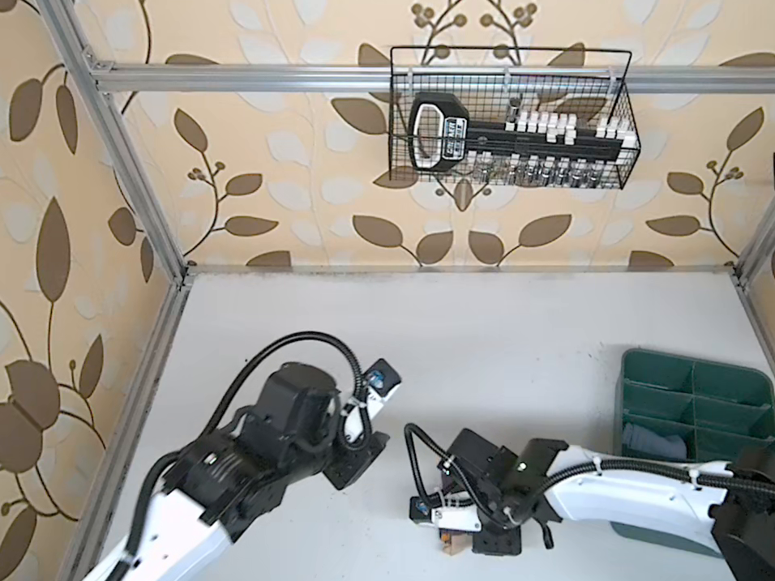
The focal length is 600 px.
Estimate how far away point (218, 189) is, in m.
1.117
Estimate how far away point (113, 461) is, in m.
1.009
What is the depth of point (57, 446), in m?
0.883
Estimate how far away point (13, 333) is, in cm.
79.3
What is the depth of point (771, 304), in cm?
120.4
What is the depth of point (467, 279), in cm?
122.1
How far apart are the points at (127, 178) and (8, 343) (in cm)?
40.5
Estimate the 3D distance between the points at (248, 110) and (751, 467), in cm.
89.3
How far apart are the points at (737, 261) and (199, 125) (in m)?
1.080
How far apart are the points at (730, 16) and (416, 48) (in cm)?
46.3
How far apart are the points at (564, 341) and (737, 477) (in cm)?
62.2
